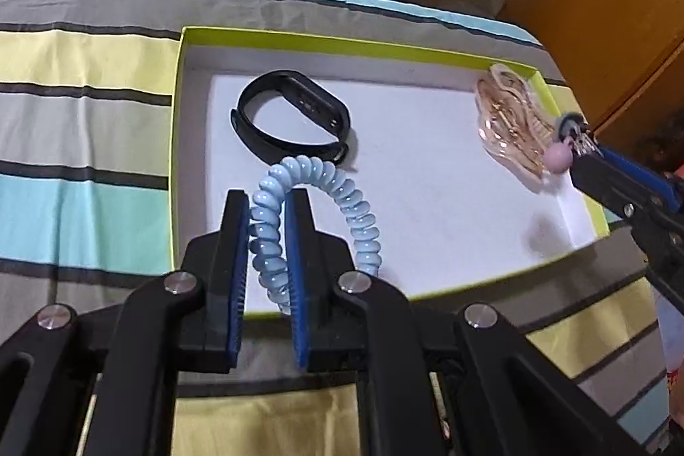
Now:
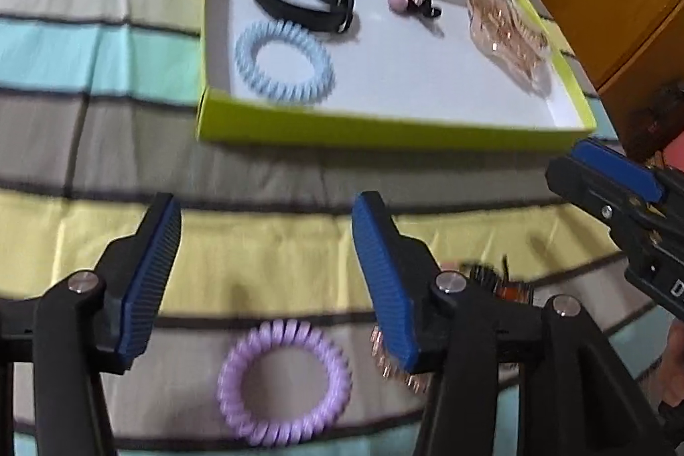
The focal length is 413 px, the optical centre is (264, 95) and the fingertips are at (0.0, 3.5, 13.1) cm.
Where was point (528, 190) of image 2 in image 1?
[541, 310]
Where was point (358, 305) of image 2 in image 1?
out of view
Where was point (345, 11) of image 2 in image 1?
[340, 138]
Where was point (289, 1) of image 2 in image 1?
[275, 135]
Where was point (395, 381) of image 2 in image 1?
out of view
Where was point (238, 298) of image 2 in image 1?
out of view
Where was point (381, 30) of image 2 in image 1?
[381, 147]
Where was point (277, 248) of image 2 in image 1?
[263, 423]
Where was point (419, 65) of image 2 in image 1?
[422, 187]
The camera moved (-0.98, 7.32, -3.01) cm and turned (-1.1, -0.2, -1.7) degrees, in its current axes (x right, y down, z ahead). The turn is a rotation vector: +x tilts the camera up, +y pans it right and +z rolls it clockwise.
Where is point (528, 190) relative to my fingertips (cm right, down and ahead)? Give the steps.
Match in image 1: (541, 310)
Lens distortion: too large to triangulate
Depth by eye ≈ 22.1 cm
Right of the camera ≈ 17.0 cm
Down from the camera ≈ 6.1 cm
Offset = (right, down, depth) - fingertips = (17.0, 6.1, 22.1) - (0.0, 3.5, 13.1) = (17.0, 2.6, 9.0) cm
Between the fingers? no
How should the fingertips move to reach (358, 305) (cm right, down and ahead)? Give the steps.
Match in image 1: out of view, so can't triangulate
Depth by eye ≈ 16.1 cm
Right of the camera ≈ 4.1 cm
Down from the camera ≈ 9.2 cm
Offset = (right, down, depth) - fingertips = (4.1, 9.2, 16.1) - (0.0, 3.5, 13.1) = (4.1, 5.7, 3.0) cm
Between the fingers? no
